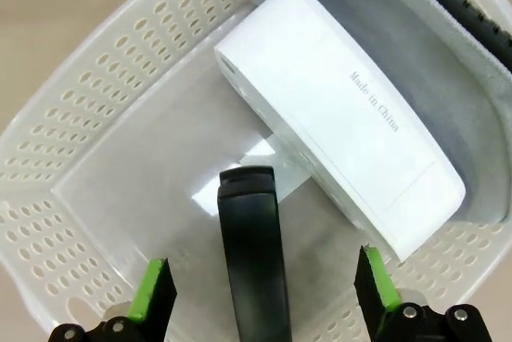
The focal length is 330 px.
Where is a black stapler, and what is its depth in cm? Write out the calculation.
Pixel: (253, 277)
Edges: (227, 271), (283, 265)
Size in pixels = sqrt((283 - 227)^2 + (271 - 265)^2) = 56 px
Actual size: about 2.8 cm
Distance = focal length * actual size / size in pixels = 330 * 2.8 / 56 = 16.5 cm
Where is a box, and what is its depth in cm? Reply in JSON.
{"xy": [339, 146], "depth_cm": 13.6}
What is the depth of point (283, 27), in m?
0.131
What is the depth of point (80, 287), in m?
0.170
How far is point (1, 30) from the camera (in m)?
0.205
